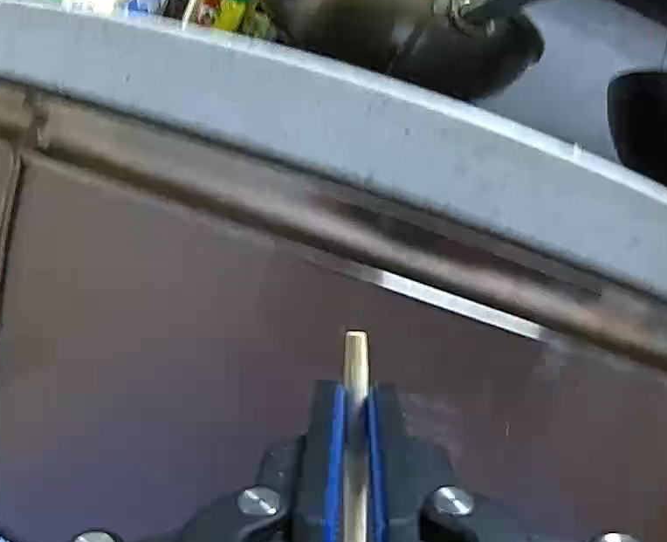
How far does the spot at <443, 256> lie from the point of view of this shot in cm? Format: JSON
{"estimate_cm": 22.8}
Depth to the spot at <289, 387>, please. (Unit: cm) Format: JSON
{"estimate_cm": 24.7}
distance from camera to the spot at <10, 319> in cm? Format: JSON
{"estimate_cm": 26.2}
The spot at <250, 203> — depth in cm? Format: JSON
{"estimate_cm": 23.5}
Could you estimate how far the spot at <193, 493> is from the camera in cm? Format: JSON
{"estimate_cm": 26.4}
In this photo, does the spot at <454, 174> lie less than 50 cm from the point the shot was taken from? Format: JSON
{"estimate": true}
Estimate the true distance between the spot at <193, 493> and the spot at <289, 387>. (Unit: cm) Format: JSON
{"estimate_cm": 8.7}
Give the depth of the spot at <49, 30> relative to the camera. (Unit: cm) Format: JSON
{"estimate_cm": 22.7}
